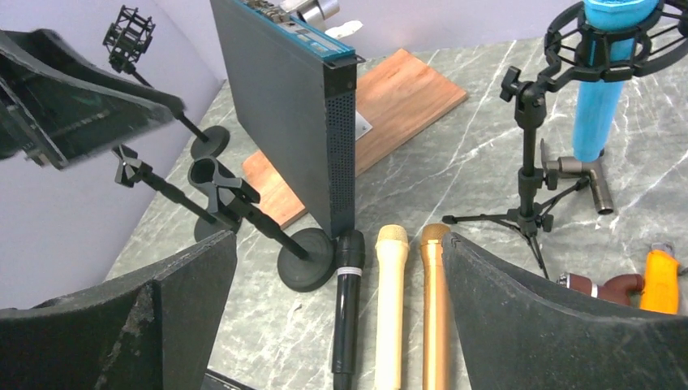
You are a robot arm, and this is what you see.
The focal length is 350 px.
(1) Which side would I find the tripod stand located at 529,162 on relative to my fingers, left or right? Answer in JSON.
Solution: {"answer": "right"}
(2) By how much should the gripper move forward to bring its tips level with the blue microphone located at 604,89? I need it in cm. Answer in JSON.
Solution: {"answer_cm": 18.4}
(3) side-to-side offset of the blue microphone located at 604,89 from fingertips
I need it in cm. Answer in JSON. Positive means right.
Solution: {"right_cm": 22.7}
